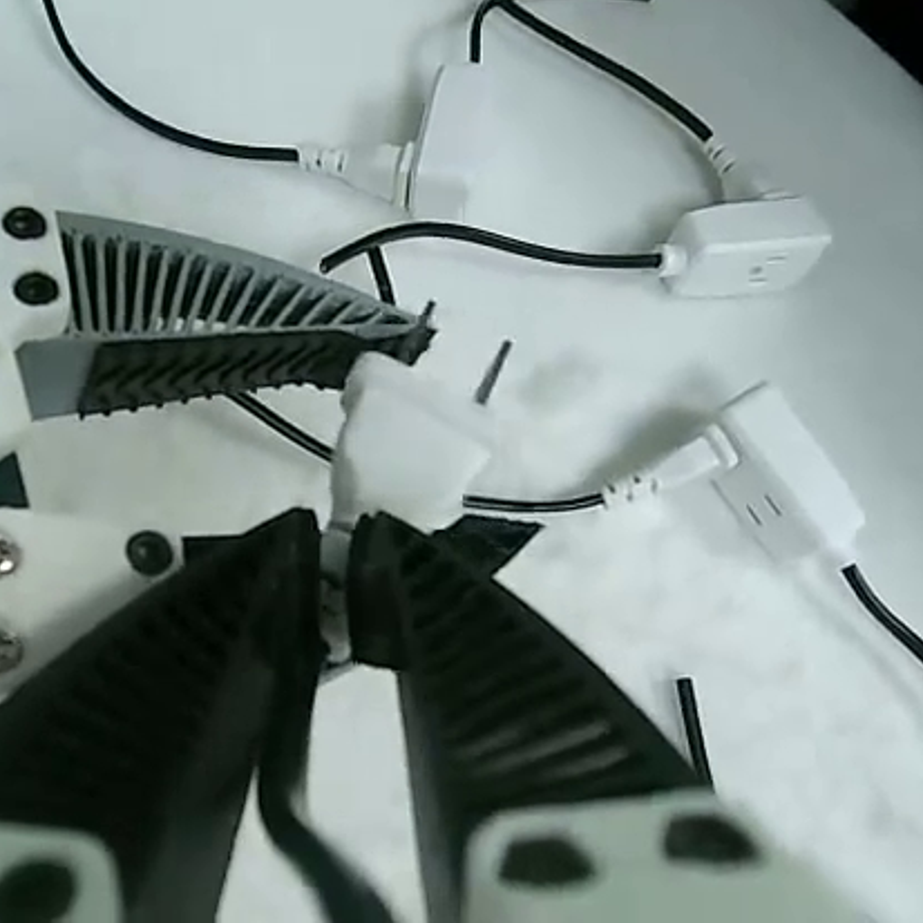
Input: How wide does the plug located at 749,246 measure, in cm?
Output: 3.3
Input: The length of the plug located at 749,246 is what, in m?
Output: 0.052
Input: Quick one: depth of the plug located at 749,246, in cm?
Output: 33.1
